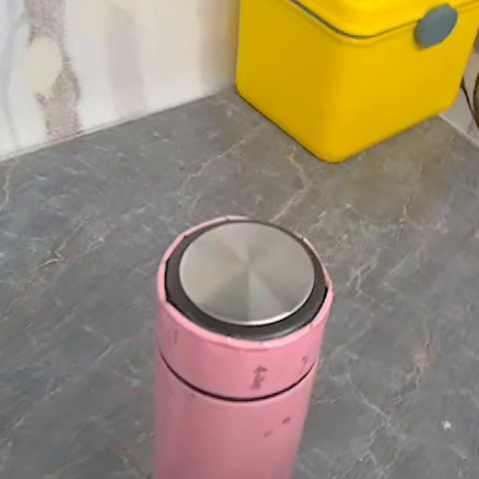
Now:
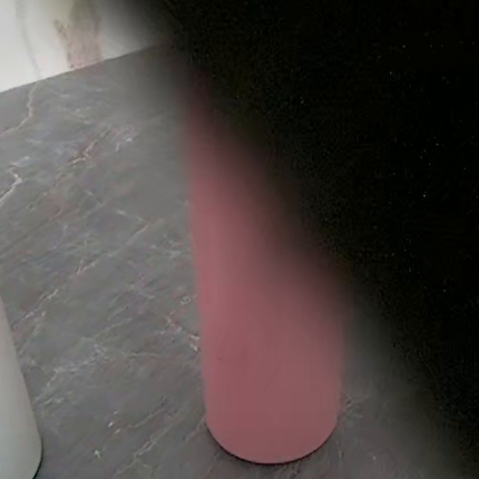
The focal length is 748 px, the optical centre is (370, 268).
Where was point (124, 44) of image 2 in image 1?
[104, 114]
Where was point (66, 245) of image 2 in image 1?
[34, 364]
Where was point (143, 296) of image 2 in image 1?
[102, 430]
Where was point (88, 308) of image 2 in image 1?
[51, 440]
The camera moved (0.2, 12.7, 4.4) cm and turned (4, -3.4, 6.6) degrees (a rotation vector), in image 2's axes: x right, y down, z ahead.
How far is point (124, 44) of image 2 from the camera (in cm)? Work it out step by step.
Match in image 1: (104, 114)
Lens distortion: small, but non-square pixels can throw off triangulation
Depth ≈ 65.7 cm
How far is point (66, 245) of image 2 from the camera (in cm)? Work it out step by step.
Match in image 1: (34, 364)
Lens distortion: small, but non-square pixels can throw off triangulation
Depth ≈ 44.2 cm
